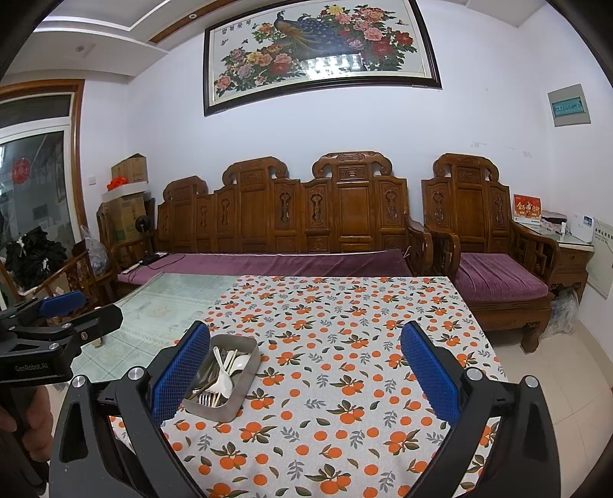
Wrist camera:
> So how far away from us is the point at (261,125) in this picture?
About 1.51 m
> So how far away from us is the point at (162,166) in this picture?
About 1.83 m
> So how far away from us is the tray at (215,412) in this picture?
About 0.33 m
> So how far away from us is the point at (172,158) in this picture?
About 1.78 m
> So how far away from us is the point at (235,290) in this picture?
About 0.87 m
